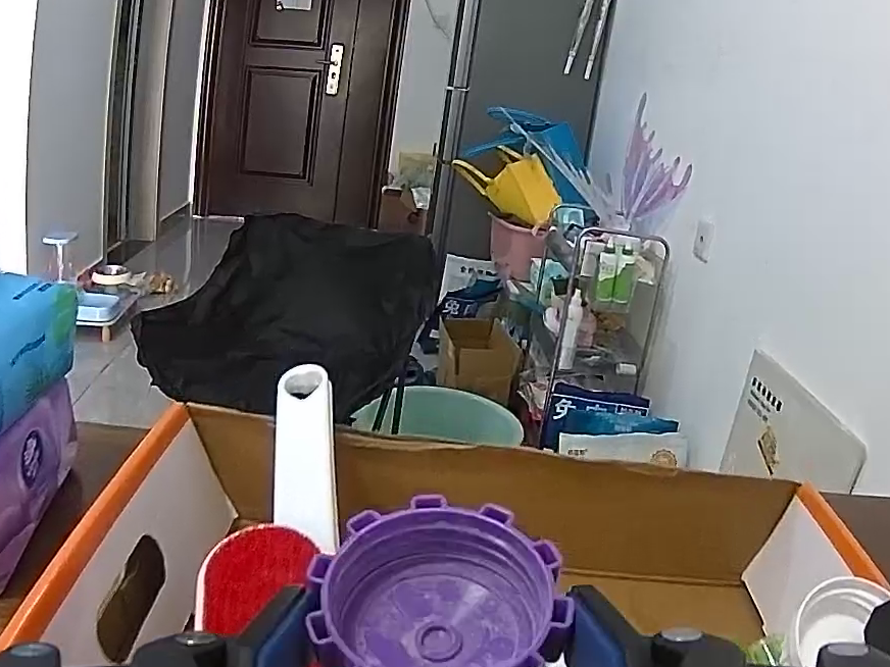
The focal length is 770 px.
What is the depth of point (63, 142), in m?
2.485
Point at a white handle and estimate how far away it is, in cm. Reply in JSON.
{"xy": [306, 493], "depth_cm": 31.2}
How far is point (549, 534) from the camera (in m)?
0.387
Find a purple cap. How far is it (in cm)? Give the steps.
Position in the image: (437, 612)
Edge pixels: (315, 652), (556, 581)
Span in the image = sqrt((556 - 315)**2 + (652 - 581)**2) = 251 px
Actual span ~ 4.6 cm
Depth = focal length * actual span / span in the image = 770 * 4.6 / 251 = 14.1 cm
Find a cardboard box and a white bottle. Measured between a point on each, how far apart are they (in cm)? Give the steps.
Cardboard box: pixel (477, 350), depth ~ 215.6 cm
White bottle: pixel (574, 308), depth ~ 191.2 cm
Gap in the image plane ~ 25.2 cm
Depth gap = 215.6 - 191.2 = 24.4 cm
Straight-line distance = sqrt(gap in the image plane**2 + depth gap**2) = sqrt(25.2**2 + 24.4**2) = 35.1 cm
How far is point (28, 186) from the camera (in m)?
2.253
